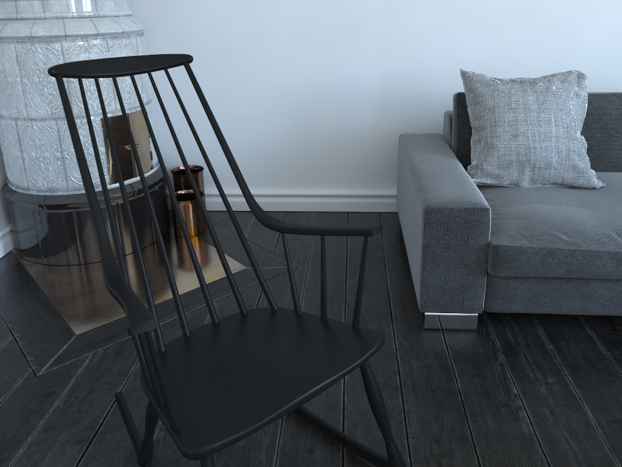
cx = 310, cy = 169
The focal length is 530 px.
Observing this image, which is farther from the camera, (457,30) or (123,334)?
(457,30)

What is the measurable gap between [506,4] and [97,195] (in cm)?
215

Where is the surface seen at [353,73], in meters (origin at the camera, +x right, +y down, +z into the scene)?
(0.22, -0.50, 2.80)

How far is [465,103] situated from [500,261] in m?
0.90

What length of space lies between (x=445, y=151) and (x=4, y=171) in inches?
82.9

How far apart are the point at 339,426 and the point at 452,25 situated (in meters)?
1.98

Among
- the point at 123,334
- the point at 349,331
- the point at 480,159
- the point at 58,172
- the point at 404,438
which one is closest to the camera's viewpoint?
the point at 349,331

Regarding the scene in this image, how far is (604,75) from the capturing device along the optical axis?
2710 millimetres

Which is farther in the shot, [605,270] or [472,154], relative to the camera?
[472,154]

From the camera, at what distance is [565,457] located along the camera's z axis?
1380 millimetres

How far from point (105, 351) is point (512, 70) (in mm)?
2259

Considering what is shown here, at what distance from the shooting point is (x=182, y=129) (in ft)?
9.71

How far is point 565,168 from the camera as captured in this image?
7.01 ft

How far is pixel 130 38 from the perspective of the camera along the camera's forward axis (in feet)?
7.94

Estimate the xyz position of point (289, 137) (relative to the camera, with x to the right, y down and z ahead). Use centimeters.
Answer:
(-12, -17, 293)

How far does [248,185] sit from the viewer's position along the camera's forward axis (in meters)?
3.03

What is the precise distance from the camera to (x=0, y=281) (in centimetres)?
233

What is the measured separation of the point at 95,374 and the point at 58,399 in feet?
0.43

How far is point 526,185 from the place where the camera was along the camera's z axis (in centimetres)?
219

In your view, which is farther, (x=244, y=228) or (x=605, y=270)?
(x=244, y=228)

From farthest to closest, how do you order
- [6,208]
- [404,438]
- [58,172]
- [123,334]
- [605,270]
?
[6,208]
[58,172]
[123,334]
[605,270]
[404,438]

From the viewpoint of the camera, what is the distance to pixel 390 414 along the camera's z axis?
1.54 m

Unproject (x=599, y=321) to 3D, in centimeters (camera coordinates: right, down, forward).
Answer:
(106, 55, 196)
